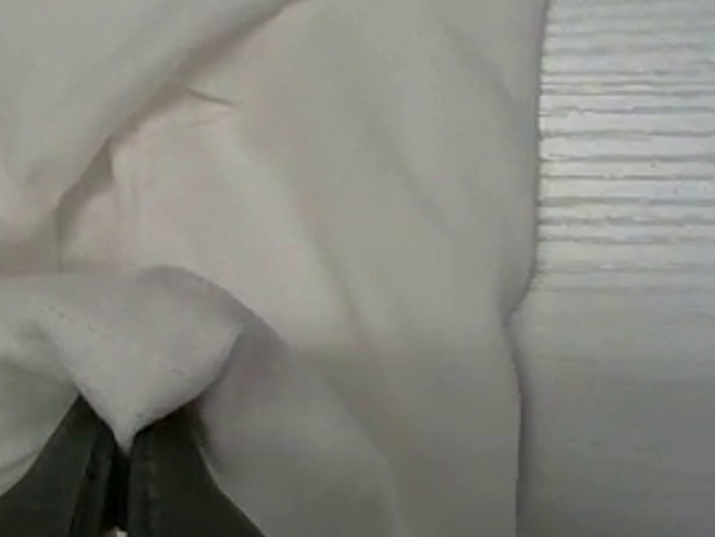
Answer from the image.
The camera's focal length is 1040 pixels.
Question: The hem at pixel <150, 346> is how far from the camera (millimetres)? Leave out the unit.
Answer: 132

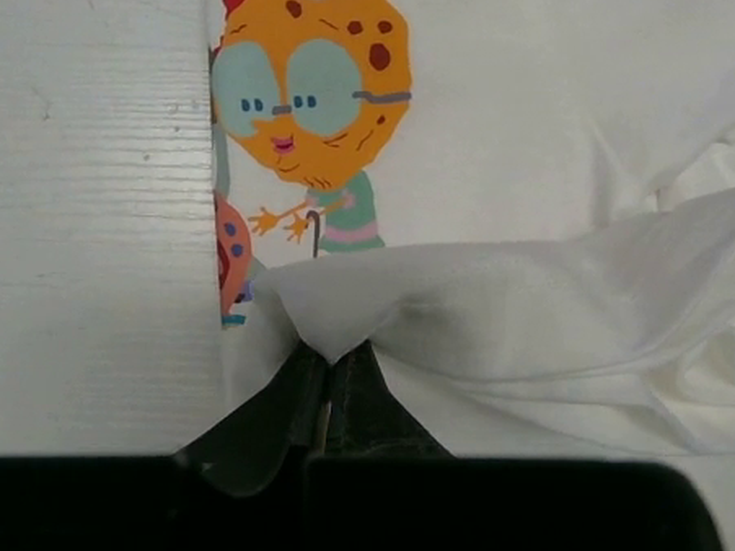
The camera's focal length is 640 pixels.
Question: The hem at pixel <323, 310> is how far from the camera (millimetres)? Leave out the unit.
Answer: 135

